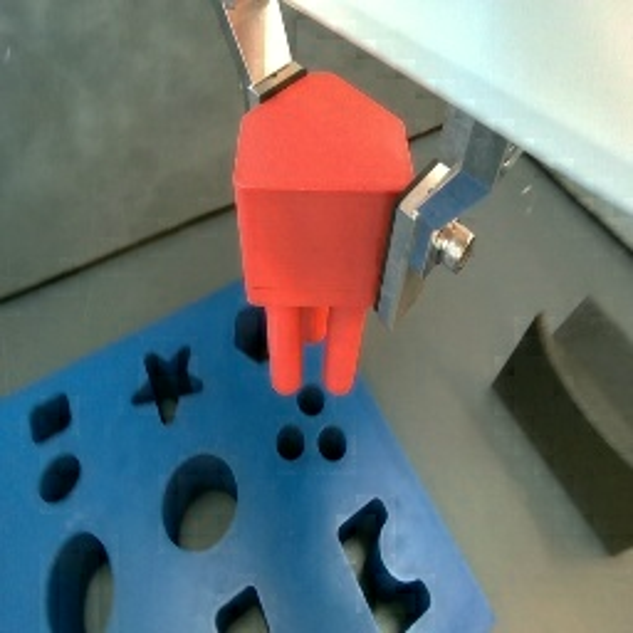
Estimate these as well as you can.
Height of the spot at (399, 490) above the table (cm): 5
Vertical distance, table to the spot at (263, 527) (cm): 5
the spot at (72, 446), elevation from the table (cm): 5
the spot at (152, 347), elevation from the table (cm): 5
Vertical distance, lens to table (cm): 28
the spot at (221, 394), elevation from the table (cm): 5
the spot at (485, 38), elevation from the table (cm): 25
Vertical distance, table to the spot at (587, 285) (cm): 0
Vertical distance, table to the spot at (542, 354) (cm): 6
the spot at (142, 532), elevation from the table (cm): 5
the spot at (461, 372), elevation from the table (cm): 0
